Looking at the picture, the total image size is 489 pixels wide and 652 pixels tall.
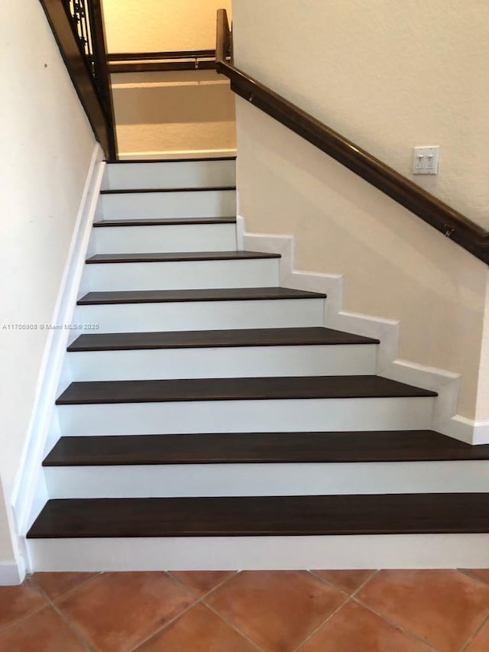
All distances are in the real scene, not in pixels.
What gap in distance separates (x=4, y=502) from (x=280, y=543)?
87cm

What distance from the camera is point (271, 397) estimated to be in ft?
6.05

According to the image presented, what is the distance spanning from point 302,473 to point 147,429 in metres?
0.61

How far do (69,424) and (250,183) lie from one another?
4.61ft

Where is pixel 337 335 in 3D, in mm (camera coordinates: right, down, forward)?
(400, 39, 2123)

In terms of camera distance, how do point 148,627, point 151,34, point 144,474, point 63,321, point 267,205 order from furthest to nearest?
point 151,34 → point 267,205 → point 63,321 → point 144,474 → point 148,627

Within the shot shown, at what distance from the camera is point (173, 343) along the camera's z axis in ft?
6.67

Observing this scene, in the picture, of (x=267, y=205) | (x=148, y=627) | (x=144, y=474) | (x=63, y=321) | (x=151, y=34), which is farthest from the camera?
(x=151, y=34)

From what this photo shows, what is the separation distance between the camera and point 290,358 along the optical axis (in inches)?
80.4

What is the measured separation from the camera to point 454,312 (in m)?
1.76

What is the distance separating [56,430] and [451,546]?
144cm

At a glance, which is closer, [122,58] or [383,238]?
[383,238]

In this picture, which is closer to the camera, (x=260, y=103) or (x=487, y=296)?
(x=487, y=296)

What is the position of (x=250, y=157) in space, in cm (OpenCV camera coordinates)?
(3, -82, 241)

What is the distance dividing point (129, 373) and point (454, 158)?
1.46 metres

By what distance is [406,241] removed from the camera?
1.87m

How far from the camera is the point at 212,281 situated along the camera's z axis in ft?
7.79

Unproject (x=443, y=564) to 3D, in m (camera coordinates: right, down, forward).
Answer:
(0.65, 0.78, 1.61)

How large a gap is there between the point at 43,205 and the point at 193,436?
1.06 metres

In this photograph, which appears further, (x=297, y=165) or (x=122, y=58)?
(x=122, y=58)

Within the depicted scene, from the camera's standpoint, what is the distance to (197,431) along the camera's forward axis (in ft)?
6.21

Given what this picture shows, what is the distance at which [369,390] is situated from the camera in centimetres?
190

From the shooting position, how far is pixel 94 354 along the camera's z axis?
2.02m
